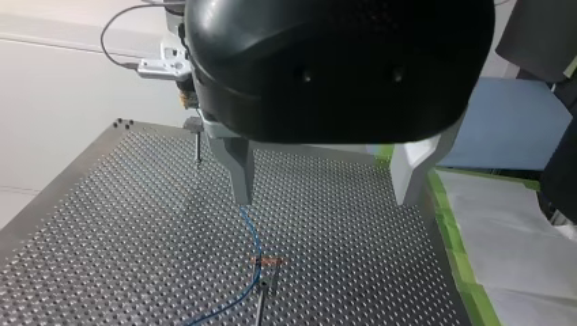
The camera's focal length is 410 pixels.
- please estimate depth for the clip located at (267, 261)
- Approximately 705mm.
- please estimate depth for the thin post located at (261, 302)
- Approximately 585mm.
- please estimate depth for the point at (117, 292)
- Approximately 619mm.
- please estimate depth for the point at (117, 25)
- Approximately 1661mm.
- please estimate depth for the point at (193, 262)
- Approximately 691mm.
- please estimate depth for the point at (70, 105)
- Approximately 1578mm.
